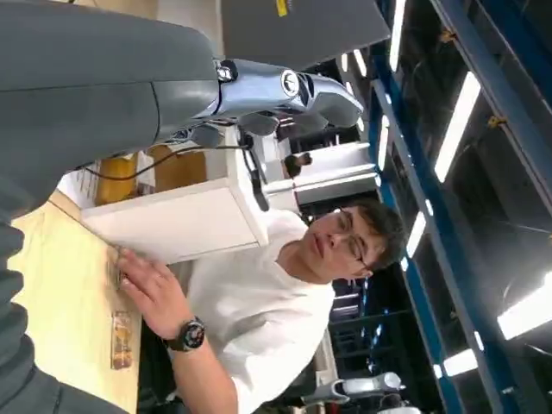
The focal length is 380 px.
how far is the spot at (148, 277) from the spot at (317, 292) in real life
Answer: Best guess: 39.7 cm.
Of the spot at (148, 277) and the spot at (278, 292), is the latter farther from the camera?
Answer: yes
Depth reading at the spot at (317, 292)?
Answer: Close to 84.3 cm.
how about the spot at (116, 265), is it farther than 200 cm from the camera
Answer: no
